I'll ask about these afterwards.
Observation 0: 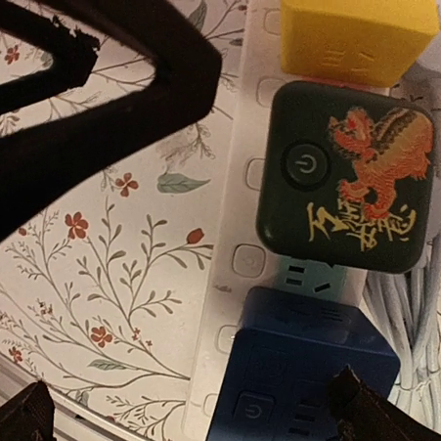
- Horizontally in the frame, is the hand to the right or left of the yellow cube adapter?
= left
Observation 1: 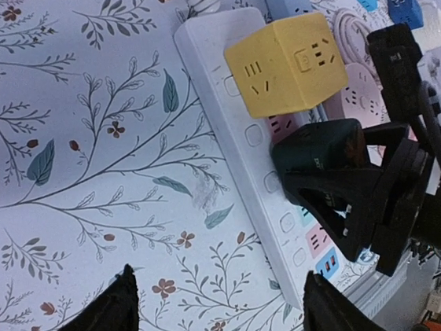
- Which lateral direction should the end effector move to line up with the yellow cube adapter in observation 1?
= right
